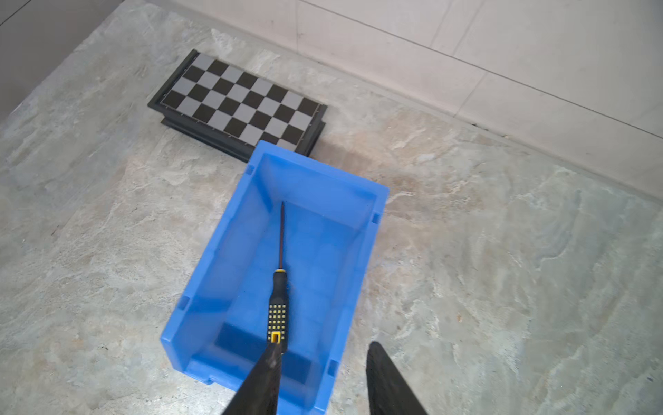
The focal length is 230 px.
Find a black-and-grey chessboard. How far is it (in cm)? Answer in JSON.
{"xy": [224, 105], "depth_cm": 38.0}
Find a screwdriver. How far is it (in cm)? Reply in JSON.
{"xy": [277, 320], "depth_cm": 29.2}
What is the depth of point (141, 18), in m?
0.487
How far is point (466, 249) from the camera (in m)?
0.352
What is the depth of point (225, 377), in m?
0.240
